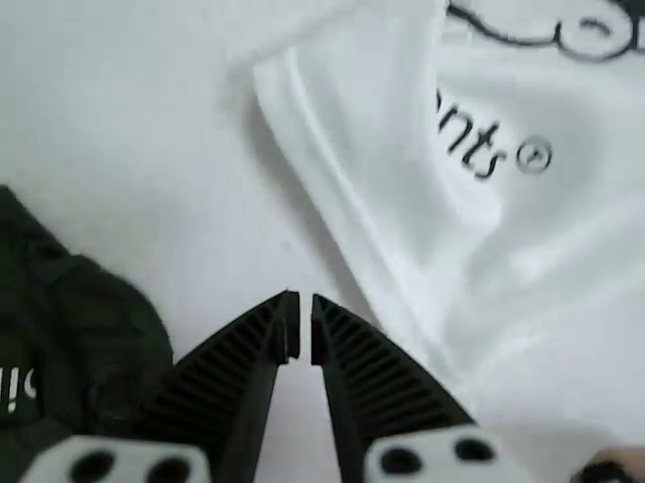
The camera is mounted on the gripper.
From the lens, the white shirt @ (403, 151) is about 19 cm away.
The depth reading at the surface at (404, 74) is 18 cm.
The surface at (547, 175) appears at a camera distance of 19 cm.
